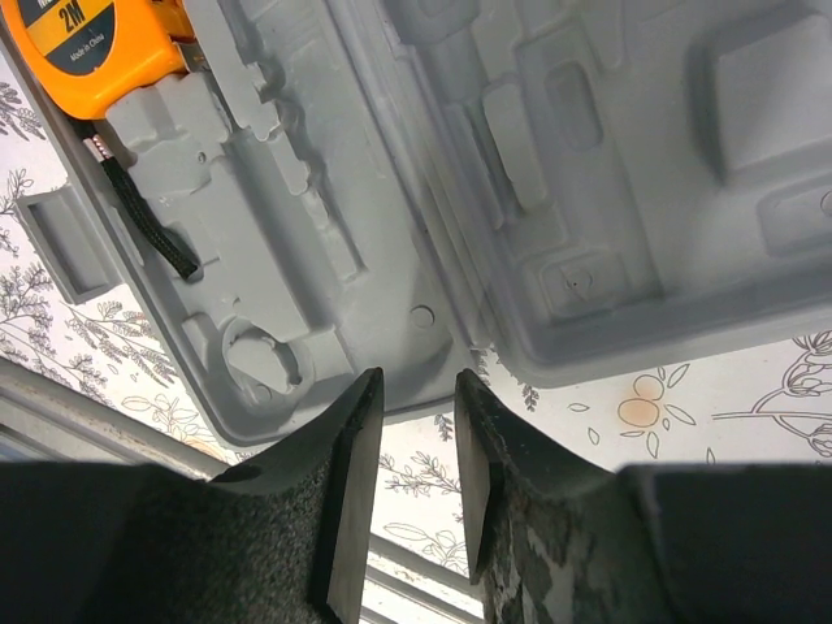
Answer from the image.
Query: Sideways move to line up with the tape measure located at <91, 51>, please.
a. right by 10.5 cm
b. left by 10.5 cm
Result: b
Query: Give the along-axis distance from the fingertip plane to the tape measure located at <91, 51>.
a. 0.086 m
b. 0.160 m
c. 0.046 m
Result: a
